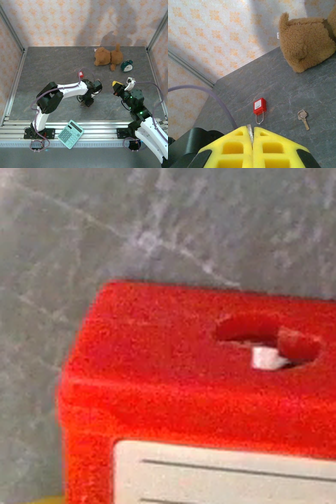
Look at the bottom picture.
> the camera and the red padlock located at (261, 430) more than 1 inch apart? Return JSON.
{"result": true}
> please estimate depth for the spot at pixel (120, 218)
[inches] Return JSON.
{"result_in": 3.0}
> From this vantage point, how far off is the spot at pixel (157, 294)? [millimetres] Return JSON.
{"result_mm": 77}
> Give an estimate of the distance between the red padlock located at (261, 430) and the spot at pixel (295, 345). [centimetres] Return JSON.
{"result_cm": 1.2}
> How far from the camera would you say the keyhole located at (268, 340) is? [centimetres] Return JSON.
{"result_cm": 7.6}
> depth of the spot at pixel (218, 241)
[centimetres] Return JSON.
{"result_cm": 7.5}
